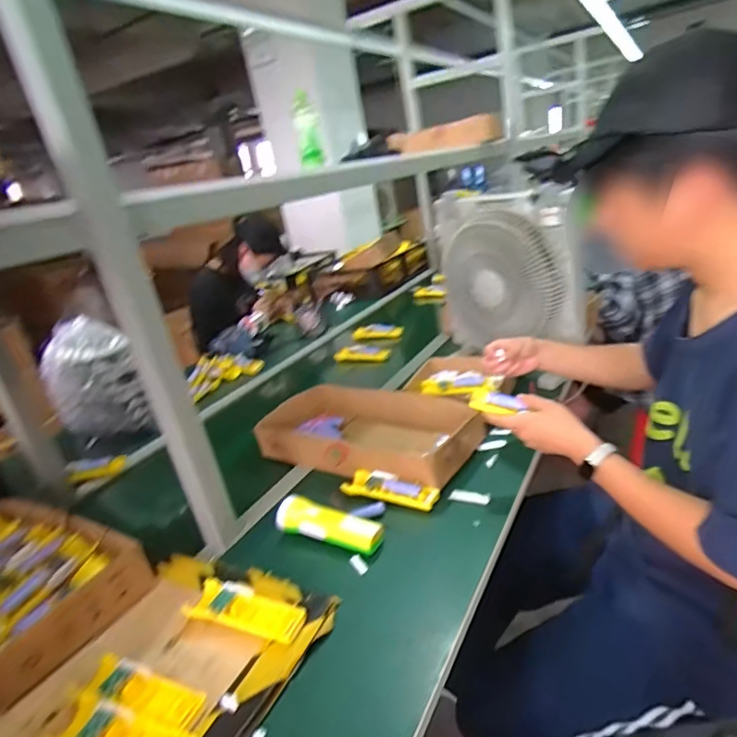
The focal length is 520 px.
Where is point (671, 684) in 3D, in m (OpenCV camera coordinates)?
(0.417, 0.435, 0.683)

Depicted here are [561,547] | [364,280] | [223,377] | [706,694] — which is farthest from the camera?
[364,280]

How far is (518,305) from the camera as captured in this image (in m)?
1.162

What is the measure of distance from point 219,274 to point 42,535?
1.402 meters

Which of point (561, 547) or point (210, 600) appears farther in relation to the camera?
point (561, 547)

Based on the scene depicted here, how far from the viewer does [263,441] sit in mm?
1023

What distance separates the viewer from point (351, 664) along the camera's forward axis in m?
0.591

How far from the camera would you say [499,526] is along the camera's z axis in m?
0.756

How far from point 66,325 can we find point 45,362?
12.9 cm

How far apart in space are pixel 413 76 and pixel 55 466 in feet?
6.960

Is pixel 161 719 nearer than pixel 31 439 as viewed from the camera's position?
Yes

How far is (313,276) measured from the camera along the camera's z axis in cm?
253.1

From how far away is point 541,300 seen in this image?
1091mm

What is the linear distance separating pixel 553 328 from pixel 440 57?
5.719ft

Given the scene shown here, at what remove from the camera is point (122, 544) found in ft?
2.356

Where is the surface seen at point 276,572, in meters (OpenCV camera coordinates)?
(-0.133, 0.299, 0.754)

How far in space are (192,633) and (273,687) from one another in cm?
14.2

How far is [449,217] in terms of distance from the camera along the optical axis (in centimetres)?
122.4

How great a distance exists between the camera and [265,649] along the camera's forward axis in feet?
1.999

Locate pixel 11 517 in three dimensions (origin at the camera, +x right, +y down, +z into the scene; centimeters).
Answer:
(-59.5, 25.0, 88.6)

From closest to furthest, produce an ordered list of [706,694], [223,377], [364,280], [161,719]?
[161,719], [706,694], [223,377], [364,280]

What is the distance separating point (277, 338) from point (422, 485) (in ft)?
3.540

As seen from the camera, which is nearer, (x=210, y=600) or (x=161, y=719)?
(x=161, y=719)
